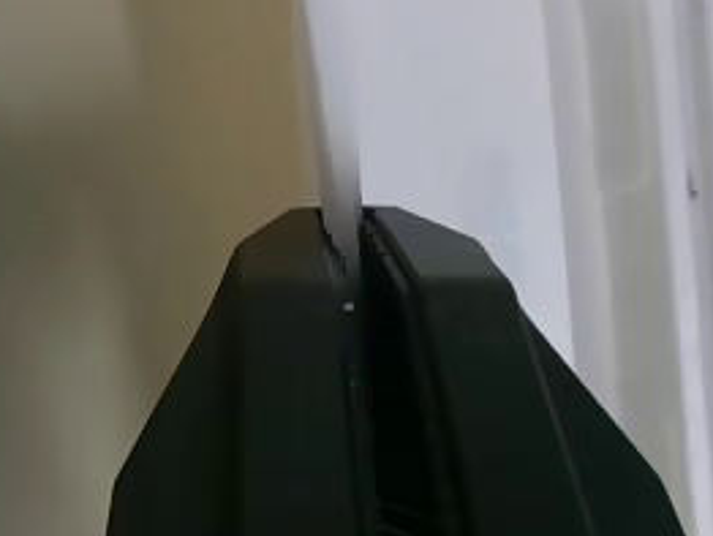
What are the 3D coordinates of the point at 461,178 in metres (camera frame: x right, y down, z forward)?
(0.014, -0.013, 0.151)

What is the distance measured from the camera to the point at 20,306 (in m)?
0.11

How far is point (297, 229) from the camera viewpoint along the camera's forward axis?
95mm

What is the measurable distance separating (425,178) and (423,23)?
21 millimetres

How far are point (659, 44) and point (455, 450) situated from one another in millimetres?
127

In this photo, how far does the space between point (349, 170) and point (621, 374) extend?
0.09 meters

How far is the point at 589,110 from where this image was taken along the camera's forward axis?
0.570 feet

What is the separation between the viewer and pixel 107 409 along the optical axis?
0.12 m

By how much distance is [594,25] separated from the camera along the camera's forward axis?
17.1 centimetres

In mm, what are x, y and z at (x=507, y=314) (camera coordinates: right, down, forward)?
(10, 3, 77)

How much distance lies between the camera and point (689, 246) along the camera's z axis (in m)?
0.18

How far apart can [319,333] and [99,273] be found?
5.1 cm

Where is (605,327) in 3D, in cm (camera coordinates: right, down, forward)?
(4.0, 0.9, 18.0)

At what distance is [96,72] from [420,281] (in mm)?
57

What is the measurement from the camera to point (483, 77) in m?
0.15

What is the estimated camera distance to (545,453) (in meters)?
0.07

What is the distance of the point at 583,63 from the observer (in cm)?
17.2

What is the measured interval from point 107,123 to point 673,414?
0.360 ft
